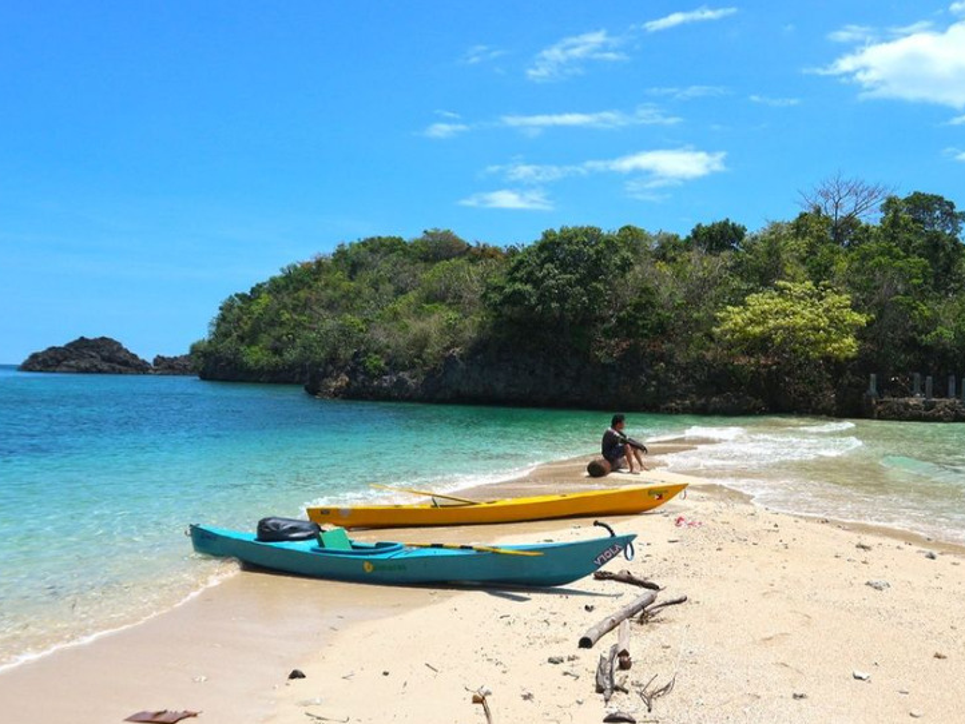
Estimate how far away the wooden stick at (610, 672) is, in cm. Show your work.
Edge pixels: (612, 645), (608, 701)
Actual size ≈ 33.8 cm
Size in the image = √((612 - 608)² + (701 - 645)²) = 56 px
Focal length ≈ 750 px
Depth = focal length · actual size / size in the image = 750 · 33.8 / 56 = 452.7 cm
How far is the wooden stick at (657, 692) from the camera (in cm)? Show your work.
Edge pixels: (675, 675), (645, 707)
Actual size ≈ 25.3 cm
Size in the image = √((675 - 645)² + (707 - 675)²) = 44 px
Depth = focal length · actual size / size in the image = 750 · 25.3 / 44 = 431.2 cm
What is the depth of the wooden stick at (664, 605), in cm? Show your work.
Edge pixels: (638, 620), (686, 595)
Actual size ≈ 42.2 cm
Size in the image = √((686 - 638)² + (620 - 595)²) = 54 px
Depth = focal length · actual size / size in the image = 750 · 42.2 / 54 = 586.1 cm
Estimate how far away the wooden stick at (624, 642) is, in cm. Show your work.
Edge pixels: (623, 621), (625, 670)
Actual size ≈ 33.5 cm
Size in the image = √((625 - 623)² + (670 - 621)²) = 49 px
Depth = focal length · actual size / size in the image = 750 · 33.5 / 49 = 512.8 cm
